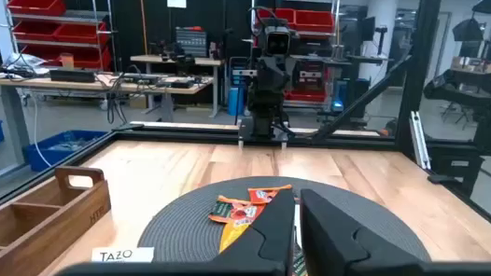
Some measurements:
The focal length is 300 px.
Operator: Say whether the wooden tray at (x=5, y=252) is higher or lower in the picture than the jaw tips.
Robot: lower
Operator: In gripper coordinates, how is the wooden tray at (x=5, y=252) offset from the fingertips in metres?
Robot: left by 0.261, down by 0.130, forward by 0.135
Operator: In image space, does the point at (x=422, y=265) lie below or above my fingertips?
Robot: below
